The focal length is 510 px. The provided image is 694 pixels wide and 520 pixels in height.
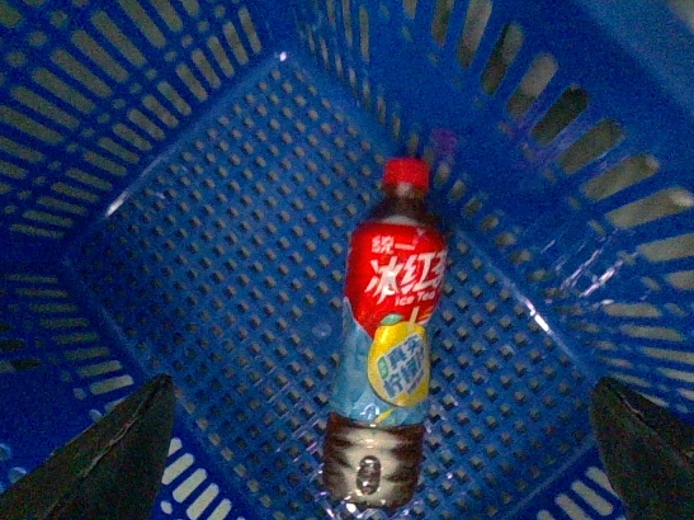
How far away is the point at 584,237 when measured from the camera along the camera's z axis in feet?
0.777

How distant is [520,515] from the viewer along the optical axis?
32.8 centimetres

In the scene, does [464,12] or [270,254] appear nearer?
[464,12]

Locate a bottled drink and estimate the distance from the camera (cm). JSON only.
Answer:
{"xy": [390, 317], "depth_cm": 30.4}

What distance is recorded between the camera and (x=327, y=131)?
0.383m

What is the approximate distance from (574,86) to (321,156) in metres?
0.235

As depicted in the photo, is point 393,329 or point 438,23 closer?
point 438,23

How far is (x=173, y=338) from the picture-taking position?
1.228ft

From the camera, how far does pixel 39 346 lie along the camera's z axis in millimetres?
316

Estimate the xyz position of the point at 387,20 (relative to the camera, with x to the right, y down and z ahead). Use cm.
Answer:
(1.9, -11.4, 24.6)

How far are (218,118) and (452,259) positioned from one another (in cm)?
20.7

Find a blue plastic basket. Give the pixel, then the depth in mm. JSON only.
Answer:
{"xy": [185, 263], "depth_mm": 382}

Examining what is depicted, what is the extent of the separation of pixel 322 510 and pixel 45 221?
28.3 centimetres

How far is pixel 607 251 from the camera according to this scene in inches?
9.06

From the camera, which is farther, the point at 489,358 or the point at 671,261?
the point at 489,358

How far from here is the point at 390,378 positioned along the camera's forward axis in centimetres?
30.1

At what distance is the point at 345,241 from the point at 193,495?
198 mm

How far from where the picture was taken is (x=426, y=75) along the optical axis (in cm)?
25.0

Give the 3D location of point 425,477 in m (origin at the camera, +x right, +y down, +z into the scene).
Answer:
(0.054, 0.150, 0.342)
